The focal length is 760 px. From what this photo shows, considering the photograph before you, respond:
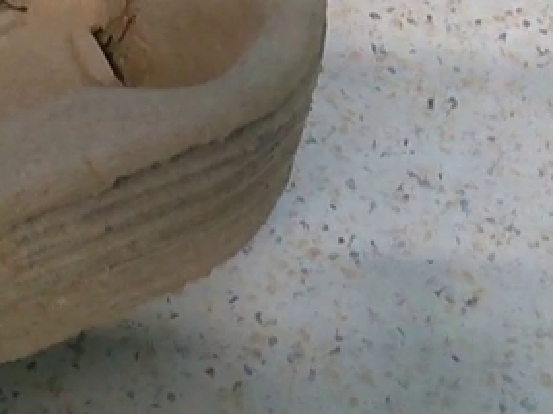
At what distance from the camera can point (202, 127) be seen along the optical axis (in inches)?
4.05

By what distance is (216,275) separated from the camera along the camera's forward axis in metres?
0.190

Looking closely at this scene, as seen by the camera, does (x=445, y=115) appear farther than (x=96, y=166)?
Yes

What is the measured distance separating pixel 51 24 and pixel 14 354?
7.3cm

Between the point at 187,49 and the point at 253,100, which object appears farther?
the point at 187,49

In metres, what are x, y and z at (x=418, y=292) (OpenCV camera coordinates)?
(0.034, 0.020, 0.195)

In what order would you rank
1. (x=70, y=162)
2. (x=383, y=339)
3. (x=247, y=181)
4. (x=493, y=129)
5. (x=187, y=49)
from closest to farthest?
(x=70, y=162) → (x=247, y=181) → (x=187, y=49) → (x=383, y=339) → (x=493, y=129)

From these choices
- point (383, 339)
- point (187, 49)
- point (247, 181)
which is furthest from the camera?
point (383, 339)

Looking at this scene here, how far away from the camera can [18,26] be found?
15.9 centimetres

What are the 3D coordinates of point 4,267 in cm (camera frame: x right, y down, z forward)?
(-3.8, 0.8, 10.3)

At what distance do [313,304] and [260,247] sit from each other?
1.9 centimetres

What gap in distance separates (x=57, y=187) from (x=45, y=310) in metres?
0.034

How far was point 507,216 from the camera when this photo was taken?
0.693 ft

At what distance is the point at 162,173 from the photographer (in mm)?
105

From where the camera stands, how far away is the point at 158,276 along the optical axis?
5.13 inches

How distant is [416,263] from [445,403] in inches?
1.39

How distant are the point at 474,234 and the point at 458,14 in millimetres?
86

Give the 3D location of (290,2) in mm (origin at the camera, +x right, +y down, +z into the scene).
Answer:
(2, -32, 118)

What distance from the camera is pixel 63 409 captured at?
0.545 ft

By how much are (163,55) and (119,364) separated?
0.237ft

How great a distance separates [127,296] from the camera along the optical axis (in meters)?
0.130

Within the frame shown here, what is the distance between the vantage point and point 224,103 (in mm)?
105

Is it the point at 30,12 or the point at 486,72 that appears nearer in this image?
the point at 30,12
